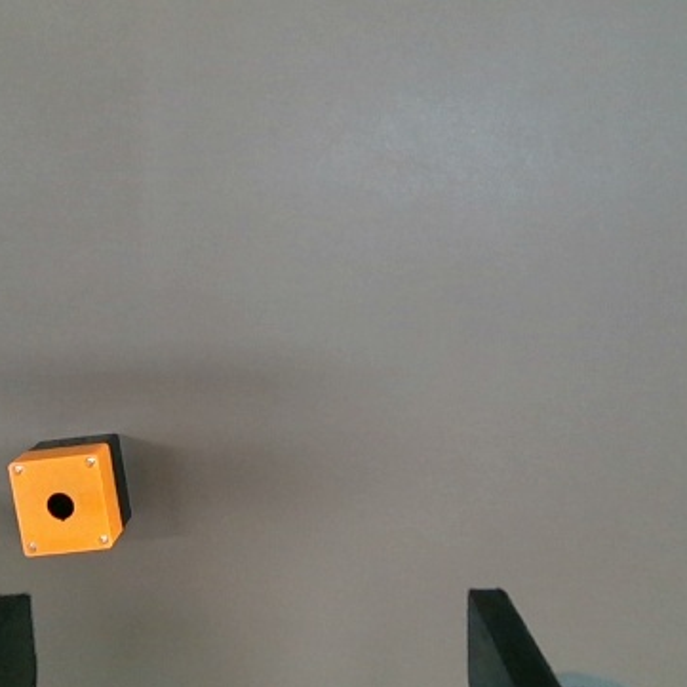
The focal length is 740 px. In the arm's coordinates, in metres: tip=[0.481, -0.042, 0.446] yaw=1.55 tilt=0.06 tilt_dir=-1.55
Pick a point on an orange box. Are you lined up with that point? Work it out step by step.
Orange box: at (69, 484)
Going straight down, the gripper lands at: (311, 343)
Error right in the image ≈ -0.186 m
Error up in the image ≈ -0.098 m
Image right, in the arm's axes = (cos(yaw), sin(yaw)) = (cos(1.55), sin(1.55)) = (0.021, 1.000)
Image up, in the arm's axes = (-sin(yaw), cos(yaw)) = (-1.000, 0.021)
Move = error right * image right + error up * image up = -0.186 * (0.021, 1.000) + (-0.098) * (-1.000, 0.021) = (0.094, -0.188) m
Goal = tip + move = (0.481, -0.042) + (0.094, -0.188) = (0.575, -0.230) m
Distance to move = sqrt(0.094^2 + (-0.188)^2) = 0.210 m
Lined up (within 0.02 m)? 0.210 >= 0.02, so no
